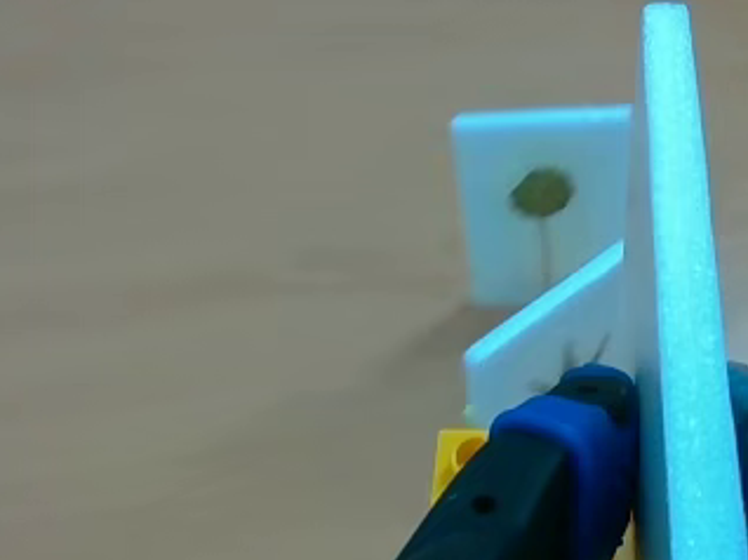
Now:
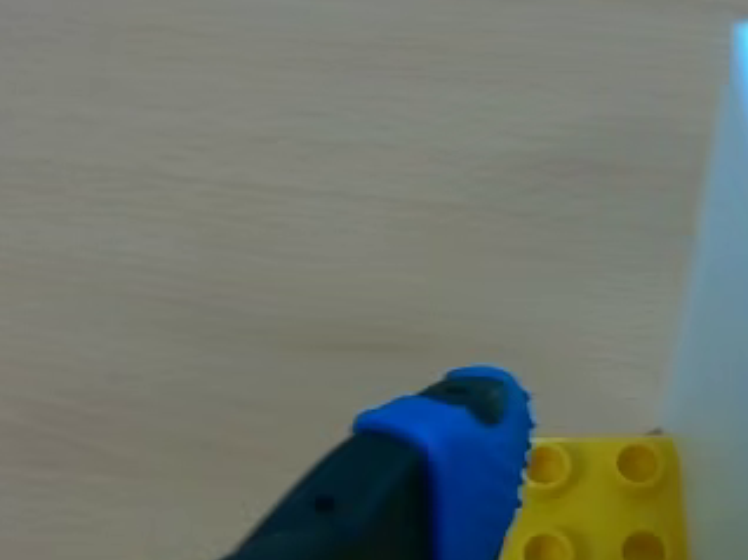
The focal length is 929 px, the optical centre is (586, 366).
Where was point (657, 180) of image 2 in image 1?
[301, 436]
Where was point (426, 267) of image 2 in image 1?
[137, 548]
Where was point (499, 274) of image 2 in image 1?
[192, 540]
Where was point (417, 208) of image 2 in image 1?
[125, 503]
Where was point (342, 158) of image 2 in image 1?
[62, 477]
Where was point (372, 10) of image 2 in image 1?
[71, 345]
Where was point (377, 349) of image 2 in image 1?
out of view
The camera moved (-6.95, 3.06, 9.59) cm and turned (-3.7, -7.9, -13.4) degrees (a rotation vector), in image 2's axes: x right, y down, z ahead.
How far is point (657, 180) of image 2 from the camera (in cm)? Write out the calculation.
Match in image 1: (301, 436)
Lens distortion: small
Corrected for the turn = (301, 436) rotated by (3.7, 7.9, 13.4) degrees = (434, 324)
Shift in x = 434 - 657 = -223 px
Pixels from centre = 434 - 586 = -152 px
Depth = (focal length * move right - pixels from centre * move ahead) / shift = (929 * (-6.95) - (-152) * 9.59) / (-223) = (-6456.55 - (-1457.68)) / (-223) = -4998.87 / (-223) = 22.4 cm
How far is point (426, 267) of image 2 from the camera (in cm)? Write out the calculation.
Match in image 1: (137, 548)
Lens distortion: small
Corrected for the turn = (137, 548) rotated by (3.7, 7.9, 13.4) degrees = (267, 391)
Shift in x = 267 - 426 = -159 px
Pixels from centre = 267 - 586 = -319 px
Depth = (focal length * move right - pixels from centre * move ahead) / shift = (929 * (-6.95) - (-319) * 9.59) / (-159) = (-6456.55 - (-3059.21)) / (-159) = -3397.34 / (-159) = 21.4 cm
